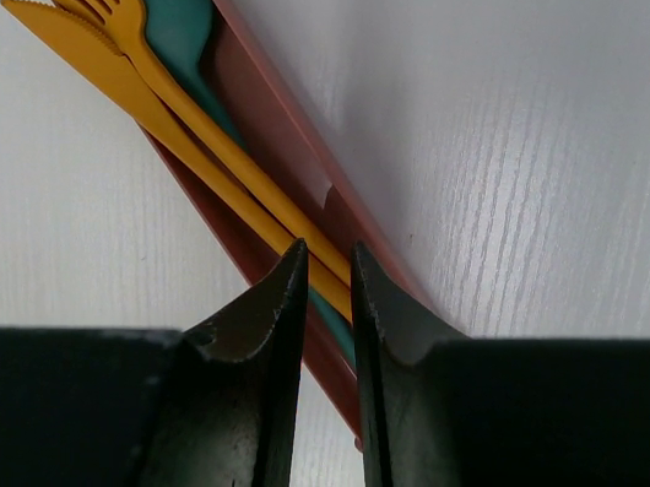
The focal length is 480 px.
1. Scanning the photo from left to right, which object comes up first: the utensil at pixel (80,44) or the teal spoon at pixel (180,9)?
the utensil
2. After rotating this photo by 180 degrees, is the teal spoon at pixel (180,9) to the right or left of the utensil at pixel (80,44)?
left
